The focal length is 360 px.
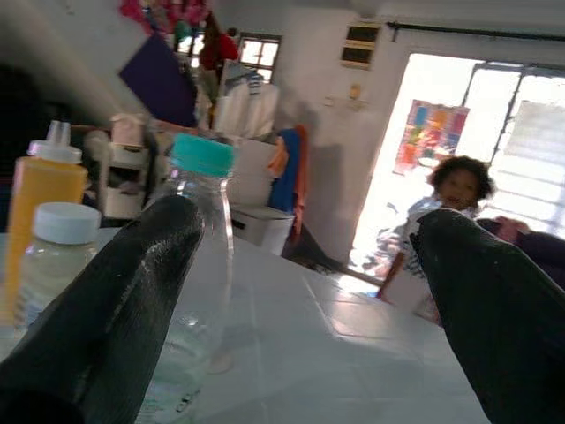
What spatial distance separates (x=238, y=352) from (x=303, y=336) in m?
0.104

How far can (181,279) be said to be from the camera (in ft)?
0.287

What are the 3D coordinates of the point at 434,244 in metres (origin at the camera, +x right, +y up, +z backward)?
(0.039, -0.009, -0.090)

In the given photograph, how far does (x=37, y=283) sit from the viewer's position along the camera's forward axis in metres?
0.234

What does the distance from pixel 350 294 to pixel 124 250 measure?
2.032ft

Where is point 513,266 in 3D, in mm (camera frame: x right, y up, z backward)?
(44, -11, -67)

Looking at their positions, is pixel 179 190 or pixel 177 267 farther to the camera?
pixel 179 190

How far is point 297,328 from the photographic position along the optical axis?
1.543 ft

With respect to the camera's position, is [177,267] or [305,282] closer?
[177,267]

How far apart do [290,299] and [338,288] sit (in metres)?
0.139

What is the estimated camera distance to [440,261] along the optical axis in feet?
0.285

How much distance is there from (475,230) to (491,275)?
0.055 ft

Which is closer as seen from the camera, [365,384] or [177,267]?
[177,267]

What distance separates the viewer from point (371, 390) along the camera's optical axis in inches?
14.74

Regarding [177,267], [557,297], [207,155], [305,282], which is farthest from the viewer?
[305,282]

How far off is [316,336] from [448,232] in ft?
1.340

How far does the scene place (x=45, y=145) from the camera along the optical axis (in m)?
0.326

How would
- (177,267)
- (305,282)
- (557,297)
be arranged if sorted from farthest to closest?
(305,282), (177,267), (557,297)

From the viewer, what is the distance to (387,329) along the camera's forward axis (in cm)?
53.5

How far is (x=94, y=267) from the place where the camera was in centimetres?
6.2

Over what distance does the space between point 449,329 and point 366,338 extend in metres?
0.442

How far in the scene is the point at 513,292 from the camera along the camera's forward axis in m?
0.064

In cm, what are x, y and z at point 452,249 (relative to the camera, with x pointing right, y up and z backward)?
(4.0, -1.0, -8.3)
